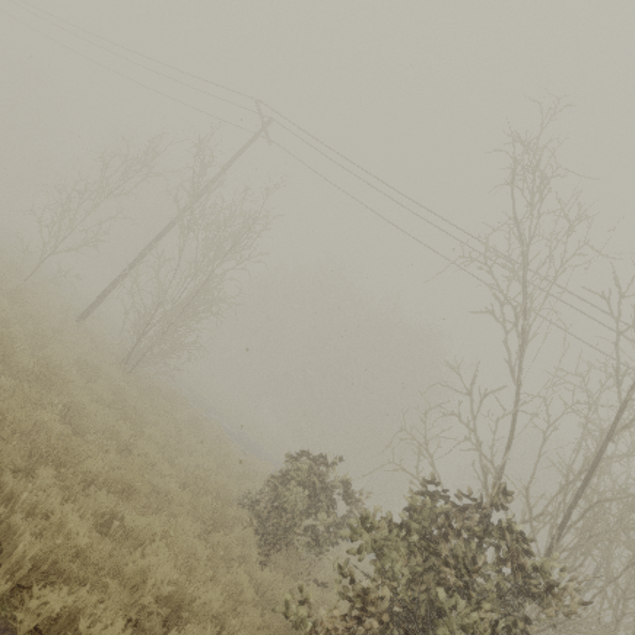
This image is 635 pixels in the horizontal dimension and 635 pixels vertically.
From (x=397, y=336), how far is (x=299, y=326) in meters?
9.81

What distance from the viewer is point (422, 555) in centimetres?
687

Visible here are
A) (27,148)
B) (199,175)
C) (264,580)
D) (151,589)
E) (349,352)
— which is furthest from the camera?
(27,148)

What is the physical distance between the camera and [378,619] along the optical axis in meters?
6.03

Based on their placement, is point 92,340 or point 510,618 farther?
point 92,340

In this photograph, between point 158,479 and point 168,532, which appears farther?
point 158,479

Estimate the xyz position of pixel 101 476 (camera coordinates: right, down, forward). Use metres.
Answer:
(-3.10, 2.25, 7.04)

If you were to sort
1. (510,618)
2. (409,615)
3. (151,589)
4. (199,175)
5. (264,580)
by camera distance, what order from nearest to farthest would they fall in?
(151,589) < (510,618) < (409,615) < (264,580) < (199,175)

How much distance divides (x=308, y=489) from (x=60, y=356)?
267 inches

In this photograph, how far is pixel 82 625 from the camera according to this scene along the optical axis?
4.43m

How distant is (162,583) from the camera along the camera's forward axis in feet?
20.1

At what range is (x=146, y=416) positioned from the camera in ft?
43.0

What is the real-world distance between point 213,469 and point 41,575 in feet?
25.8

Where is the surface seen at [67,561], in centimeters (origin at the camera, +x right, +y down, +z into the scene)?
(-251, 242, 503)

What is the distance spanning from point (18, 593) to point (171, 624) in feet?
6.69

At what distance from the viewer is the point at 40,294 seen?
17336 mm

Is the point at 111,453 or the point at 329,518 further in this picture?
the point at 329,518

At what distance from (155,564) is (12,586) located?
57.3 inches

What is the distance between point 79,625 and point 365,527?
12.1 feet

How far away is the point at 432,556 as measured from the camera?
672 centimetres
